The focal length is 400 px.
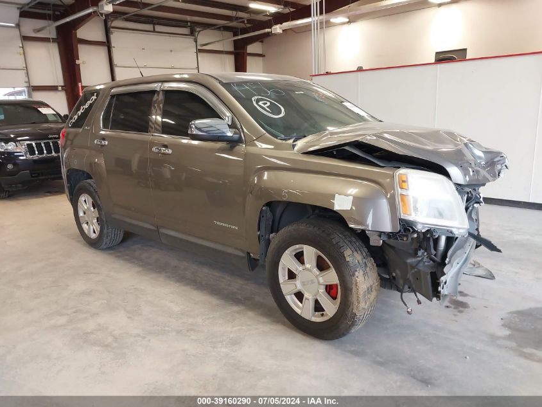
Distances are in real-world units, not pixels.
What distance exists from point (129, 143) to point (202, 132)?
1.26 metres

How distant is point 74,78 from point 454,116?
41.5 ft

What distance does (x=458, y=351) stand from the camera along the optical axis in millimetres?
2476

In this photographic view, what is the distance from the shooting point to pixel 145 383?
227 cm

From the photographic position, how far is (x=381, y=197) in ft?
7.15

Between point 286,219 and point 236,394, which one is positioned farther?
point 286,219

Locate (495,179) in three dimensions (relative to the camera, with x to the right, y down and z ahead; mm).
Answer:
(1476, -160, 2652)

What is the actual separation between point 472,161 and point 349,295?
44.1 inches

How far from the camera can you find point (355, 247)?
2401mm

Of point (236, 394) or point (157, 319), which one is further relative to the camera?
point (157, 319)

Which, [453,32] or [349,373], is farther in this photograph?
[453,32]

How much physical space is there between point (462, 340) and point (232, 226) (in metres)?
1.71

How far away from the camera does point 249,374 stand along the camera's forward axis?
91.2 inches

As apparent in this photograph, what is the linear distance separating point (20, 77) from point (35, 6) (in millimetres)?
2326

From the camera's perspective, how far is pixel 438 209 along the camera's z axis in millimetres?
2204

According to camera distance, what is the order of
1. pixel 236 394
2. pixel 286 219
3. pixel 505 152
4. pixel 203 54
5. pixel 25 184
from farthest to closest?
pixel 203 54 → pixel 25 184 → pixel 505 152 → pixel 286 219 → pixel 236 394

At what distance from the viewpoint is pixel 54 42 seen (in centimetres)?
1369

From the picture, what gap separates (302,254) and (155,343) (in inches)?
44.6

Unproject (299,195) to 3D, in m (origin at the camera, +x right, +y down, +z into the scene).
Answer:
(0.18, -0.05, 2.48)

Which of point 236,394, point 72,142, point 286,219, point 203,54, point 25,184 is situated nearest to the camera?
point 236,394

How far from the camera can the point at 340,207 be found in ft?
7.54

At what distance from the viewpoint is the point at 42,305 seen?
3.28 metres

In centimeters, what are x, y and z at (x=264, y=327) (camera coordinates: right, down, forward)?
(-5, 86, 281)
